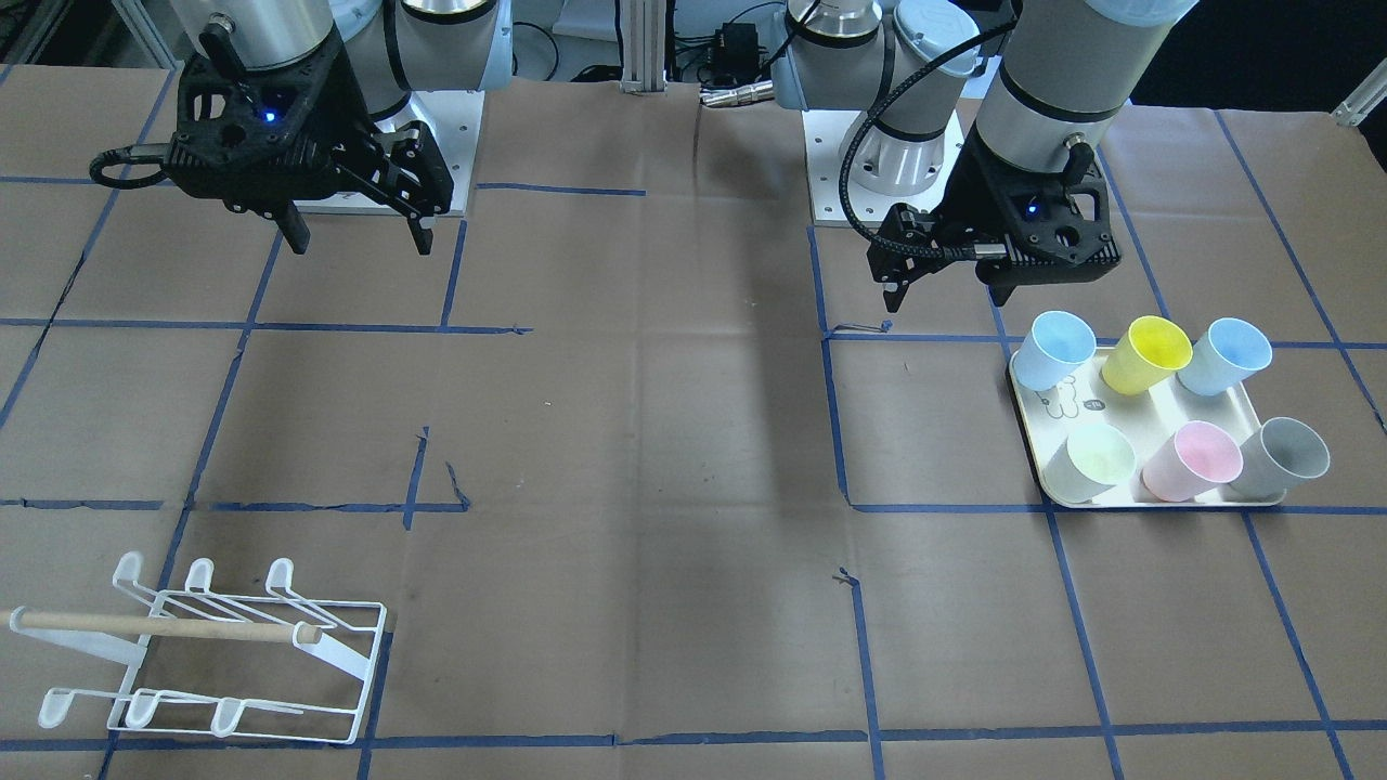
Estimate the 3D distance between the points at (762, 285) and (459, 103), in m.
0.55
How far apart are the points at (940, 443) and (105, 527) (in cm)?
93.9
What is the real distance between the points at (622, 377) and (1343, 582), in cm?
86.1
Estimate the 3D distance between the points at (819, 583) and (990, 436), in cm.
29.1
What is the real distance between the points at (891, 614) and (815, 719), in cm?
13.8
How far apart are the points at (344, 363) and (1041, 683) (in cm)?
87.2
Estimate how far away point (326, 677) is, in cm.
74.7
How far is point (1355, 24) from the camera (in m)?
1.83
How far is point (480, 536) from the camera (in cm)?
83.1
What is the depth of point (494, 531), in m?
0.83
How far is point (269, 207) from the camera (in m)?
0.52
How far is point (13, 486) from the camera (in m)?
0.83
